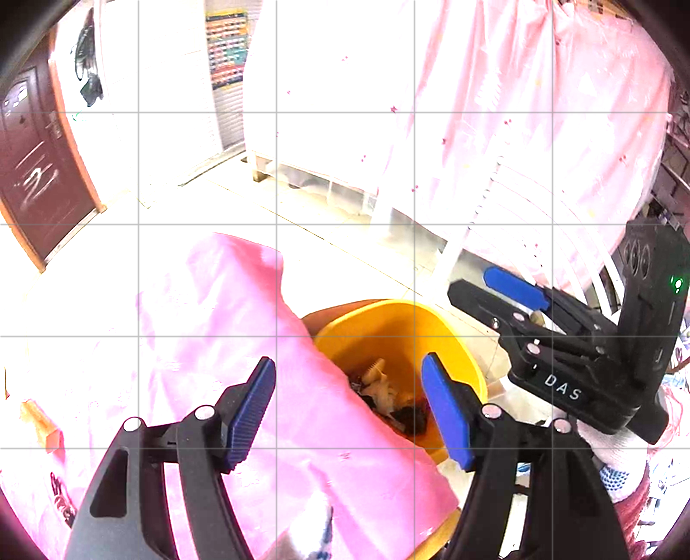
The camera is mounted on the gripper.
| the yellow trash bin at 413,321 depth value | 0.393 meters |
